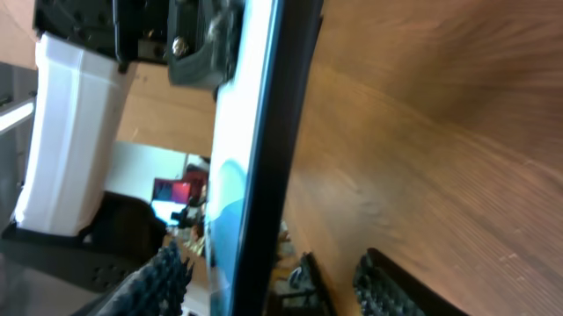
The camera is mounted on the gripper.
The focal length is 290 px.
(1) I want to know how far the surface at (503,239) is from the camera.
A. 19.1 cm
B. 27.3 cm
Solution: B
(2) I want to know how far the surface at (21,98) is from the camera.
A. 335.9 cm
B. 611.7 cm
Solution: A
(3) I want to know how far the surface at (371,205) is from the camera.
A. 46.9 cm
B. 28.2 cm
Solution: A
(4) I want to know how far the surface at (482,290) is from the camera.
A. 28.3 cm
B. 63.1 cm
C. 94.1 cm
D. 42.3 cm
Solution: A
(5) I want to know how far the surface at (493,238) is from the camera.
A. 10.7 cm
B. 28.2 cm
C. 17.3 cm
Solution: B
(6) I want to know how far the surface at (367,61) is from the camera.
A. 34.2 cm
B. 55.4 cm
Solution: B
